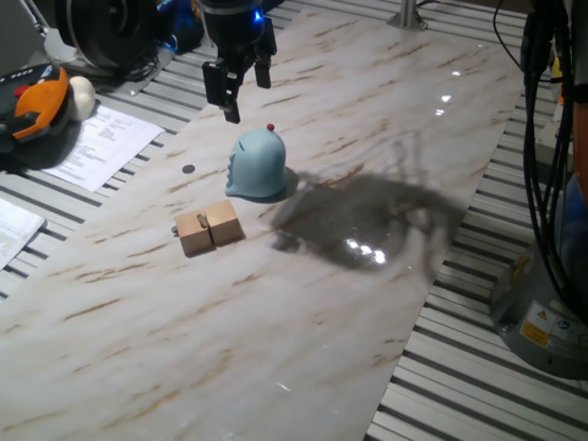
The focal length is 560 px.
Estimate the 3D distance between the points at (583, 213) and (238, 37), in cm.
45.7
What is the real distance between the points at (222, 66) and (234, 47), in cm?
3.5
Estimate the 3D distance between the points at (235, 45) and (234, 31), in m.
0.03
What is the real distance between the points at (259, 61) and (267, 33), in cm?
4.7
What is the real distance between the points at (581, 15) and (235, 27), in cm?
40.2
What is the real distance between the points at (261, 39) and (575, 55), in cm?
45.9
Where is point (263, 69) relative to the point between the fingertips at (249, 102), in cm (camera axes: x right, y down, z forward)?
2.2, -4.9, 0.0
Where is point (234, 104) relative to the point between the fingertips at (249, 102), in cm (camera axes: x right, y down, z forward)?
-1.3, 1.5, -5.5
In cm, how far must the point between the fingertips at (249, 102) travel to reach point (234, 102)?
6.0
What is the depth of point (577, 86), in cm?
50.6
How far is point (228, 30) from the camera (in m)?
0.71
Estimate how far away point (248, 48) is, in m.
0.77
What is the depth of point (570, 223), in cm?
67.5
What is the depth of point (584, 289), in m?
0.66
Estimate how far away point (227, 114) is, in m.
0.79
